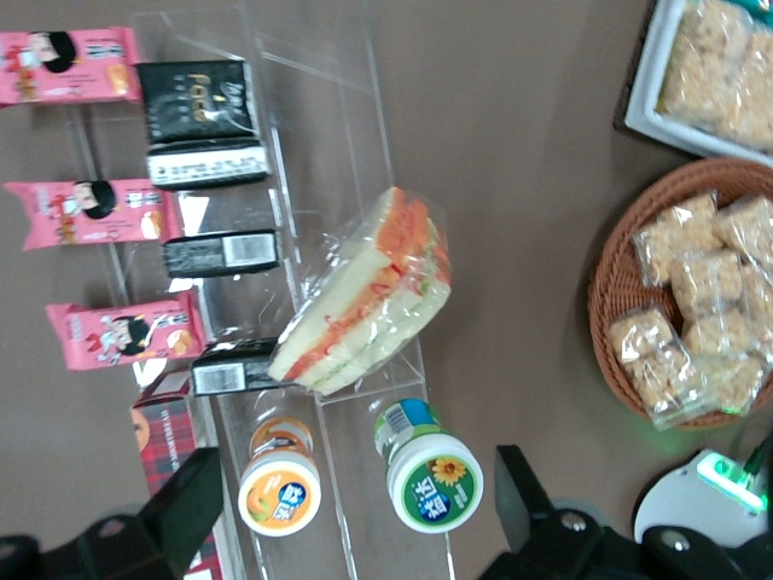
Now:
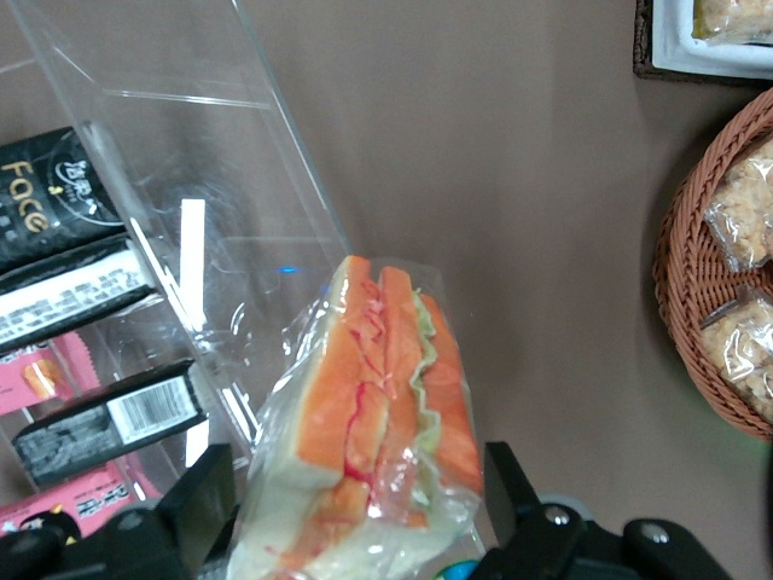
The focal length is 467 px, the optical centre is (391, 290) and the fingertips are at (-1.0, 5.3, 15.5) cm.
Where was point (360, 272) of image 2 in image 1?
[400, 196]
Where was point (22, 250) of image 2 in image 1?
[188, 130]
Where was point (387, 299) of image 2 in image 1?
[414, 213]
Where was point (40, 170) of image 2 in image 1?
[213, 83]
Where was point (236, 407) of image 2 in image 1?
[290, 273]
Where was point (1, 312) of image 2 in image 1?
[177, 164]
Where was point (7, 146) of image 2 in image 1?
[195, 63]
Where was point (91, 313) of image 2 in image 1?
[229, 179]
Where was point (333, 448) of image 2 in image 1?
[393, 251]
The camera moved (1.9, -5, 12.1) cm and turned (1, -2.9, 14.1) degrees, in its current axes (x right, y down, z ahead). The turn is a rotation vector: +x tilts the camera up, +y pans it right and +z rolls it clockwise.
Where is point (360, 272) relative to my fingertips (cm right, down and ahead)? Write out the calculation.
Match in image 1: (400, 196)
Lens distortion: small
With the camera's turn undone = (400, 196) rotated by (-1, 2.9, -14.1) degrees = (401, 202)
Shift in y = 202 - 272 = -70 px
Pixels from centre = 202 - 290 = -88 px
Depth = (focal length * move down - pixels from centre * move ahead) / shift = (467 * (-5) - (-88) * 12.1) / (-70) = (-2335 - (-1064.8)) / (-70) = -1270.2 / (-70) = 18.1 cm
Right of the camera = (x - centre x) * depth / focal length = (360 - 391) * 18.1 / 467 = -1.2 cm
Down from the camera = (y - centre y) * depth / focal length = (272 - 290) * 18.1 / 467 = -0.7 cm
Offset = (right, down, depth) - fingertips = (-1.2, -0.7, 18.1) - (-1.0, 5.3, 15.5) = (-0.2, -6.0, 2.6) cm
Between the fingers? no
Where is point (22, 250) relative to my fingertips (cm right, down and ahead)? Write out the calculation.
Match in image 1: (188, 130)
Lens distortion: small
With the camera's turn undone = (188, 130) rotated by (-1, 2.9, -14.1) degrees = (186, 192)
Shift in x = 186 - 22 = 164 px
Pixels from centre = 186 - 391 = -205 px
Depth = (focal length * move right - pixels from centre * move ahead) / shift = (467 * 1.9 - (-205) * 12.1) / 164 = (887.3 - (-2480.5)) / 164 = 3367.8 / 164 = 20.5 cm
Right of the camera ~ -16.4 cm
Down from the camera ~ -1.8 cm
Offset = (right, down, depth) - fingertips = (-16.4, -1.8, 20.5) - (-1.0, 5.3, 15.5) = (-15.4, -7.1, 5.0) cm
Between the fingers? no
